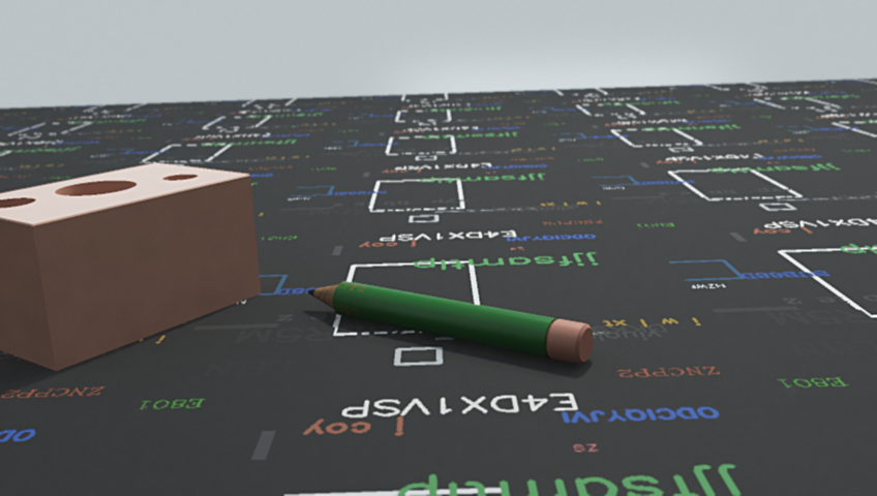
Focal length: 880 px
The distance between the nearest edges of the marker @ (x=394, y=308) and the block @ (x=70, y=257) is 29 millimeters.
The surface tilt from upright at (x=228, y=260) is 0°.
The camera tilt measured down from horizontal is 16°.
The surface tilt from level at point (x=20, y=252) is 90°.
